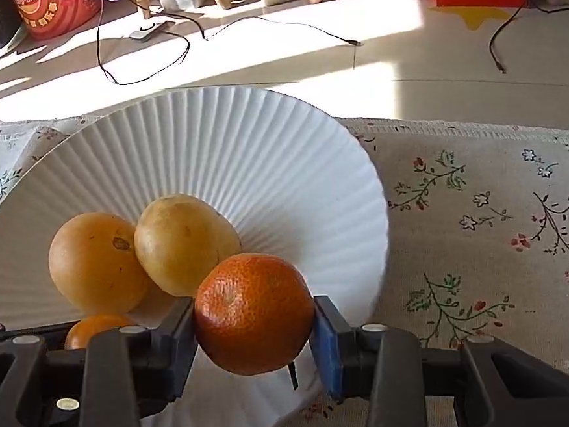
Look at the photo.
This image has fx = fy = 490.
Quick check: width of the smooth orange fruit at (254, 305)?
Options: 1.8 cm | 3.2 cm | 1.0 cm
3.2 cm

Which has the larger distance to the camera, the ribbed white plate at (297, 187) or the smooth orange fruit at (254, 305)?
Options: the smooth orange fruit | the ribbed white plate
the ribbed white plate

